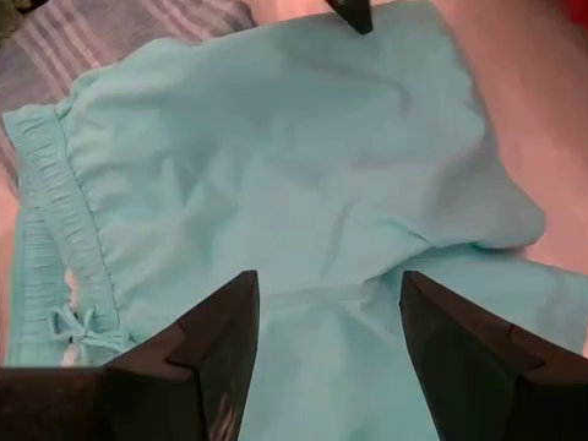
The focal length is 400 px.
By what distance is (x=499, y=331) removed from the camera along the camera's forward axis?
0.233 feet

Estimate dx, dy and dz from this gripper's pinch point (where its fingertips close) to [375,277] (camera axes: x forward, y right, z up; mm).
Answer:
(171, 47, -21)

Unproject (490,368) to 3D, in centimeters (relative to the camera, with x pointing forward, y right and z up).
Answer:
(6.4, 3.2, -2.4)

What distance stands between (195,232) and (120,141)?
101 mm

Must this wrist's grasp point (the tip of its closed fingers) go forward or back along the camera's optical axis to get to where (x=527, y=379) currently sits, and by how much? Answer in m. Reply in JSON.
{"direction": "back", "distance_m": 0.052}

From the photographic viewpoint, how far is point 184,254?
1.087 ft

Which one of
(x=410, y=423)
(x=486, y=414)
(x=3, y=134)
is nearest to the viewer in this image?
(x=486, y=414)

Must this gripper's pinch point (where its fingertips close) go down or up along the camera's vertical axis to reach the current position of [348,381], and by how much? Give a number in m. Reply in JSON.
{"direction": "down", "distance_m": 0.093}

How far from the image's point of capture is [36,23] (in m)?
0.439

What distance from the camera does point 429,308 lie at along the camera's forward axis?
85 millimetres

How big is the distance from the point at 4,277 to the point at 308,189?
0.328 metres

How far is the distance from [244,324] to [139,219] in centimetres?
28.3

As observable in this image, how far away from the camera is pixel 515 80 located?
0.344 m

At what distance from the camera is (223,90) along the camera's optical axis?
0.338 meters

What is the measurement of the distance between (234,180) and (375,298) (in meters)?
0.153

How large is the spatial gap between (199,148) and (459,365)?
307 millimetres

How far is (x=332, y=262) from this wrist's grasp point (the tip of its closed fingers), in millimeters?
186

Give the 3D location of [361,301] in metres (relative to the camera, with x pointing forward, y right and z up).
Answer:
(0.284, 0.048, -0.058)

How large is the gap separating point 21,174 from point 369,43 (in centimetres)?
33.9

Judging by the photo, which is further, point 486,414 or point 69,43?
point 69,43

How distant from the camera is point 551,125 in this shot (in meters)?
0.323

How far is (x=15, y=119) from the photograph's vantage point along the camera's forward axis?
35.5 cm

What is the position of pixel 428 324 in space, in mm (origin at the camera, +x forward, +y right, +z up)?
(86, 29, -22)

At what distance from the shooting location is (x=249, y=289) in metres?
0.090

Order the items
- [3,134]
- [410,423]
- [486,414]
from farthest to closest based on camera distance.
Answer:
[3,134] > [410,423] > [486,414]

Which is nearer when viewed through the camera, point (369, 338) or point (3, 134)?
point (369, 338)
